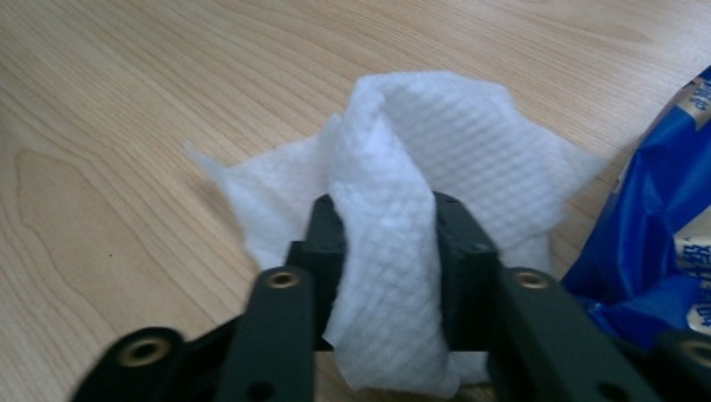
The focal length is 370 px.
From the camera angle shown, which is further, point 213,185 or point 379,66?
point 379,66

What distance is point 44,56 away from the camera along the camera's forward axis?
6.41 inches

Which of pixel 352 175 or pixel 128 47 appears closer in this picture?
pixel 352 175

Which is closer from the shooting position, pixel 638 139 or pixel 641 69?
pixel 638 139

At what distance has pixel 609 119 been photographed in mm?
143

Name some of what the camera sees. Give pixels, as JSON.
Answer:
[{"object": "wipe", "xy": [420, 168]}]

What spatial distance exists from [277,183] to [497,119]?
0.067 m

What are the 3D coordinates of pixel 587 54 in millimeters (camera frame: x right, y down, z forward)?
(106, -66, 164)

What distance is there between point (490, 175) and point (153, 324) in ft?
0.346

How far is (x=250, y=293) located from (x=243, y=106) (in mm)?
103

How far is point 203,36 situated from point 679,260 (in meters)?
0.197

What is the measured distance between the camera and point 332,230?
0.268ft

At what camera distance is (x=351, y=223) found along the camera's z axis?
0.083 meters

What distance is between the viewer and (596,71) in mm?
158

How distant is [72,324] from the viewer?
0.102 m

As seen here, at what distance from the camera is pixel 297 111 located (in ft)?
0.476

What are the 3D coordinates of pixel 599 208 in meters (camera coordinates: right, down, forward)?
(0.082, 0.003, 0.121)

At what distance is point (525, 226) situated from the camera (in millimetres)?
99
